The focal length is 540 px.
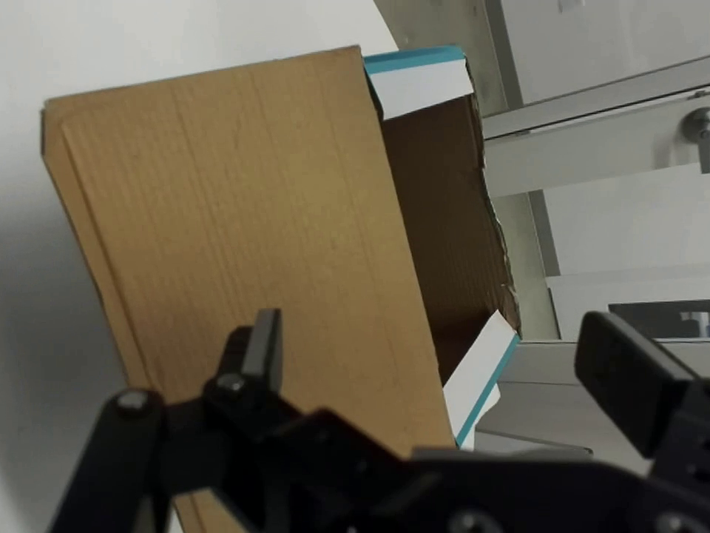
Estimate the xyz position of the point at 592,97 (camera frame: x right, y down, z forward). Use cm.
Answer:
(67.7, -48.4, 159.4)

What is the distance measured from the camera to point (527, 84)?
10.388 ft

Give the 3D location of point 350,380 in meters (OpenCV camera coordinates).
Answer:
(-0.002, 0.056, 0.266)

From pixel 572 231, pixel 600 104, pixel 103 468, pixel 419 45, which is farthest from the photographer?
pixel 572 231

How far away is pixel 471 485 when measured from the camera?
0.091m

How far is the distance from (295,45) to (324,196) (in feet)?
0.958

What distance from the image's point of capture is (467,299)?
44.4 cm

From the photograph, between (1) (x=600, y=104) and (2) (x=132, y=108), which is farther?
(1) (x=600, y=104)

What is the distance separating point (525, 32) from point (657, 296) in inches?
69.19

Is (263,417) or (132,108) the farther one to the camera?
(132,108)

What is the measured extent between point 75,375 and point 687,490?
29.3 cm

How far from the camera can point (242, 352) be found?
137 mm

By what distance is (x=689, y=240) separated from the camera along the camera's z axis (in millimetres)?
3198

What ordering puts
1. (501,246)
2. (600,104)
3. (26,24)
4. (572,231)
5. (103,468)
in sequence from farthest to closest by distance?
(572,231) → (600,104) → (501,246) → (26,24) → (103,468)

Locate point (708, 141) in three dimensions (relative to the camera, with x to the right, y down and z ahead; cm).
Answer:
(87.4, -30.9, 140.0)

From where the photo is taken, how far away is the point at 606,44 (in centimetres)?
290.1

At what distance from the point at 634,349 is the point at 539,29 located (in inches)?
129.92

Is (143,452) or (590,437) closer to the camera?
(143,452)

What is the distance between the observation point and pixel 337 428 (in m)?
0.096

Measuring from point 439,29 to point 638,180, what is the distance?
1514 mm

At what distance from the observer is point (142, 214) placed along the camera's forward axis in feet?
0.685

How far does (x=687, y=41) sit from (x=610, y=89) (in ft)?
5.220

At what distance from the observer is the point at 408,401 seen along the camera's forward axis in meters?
0.286
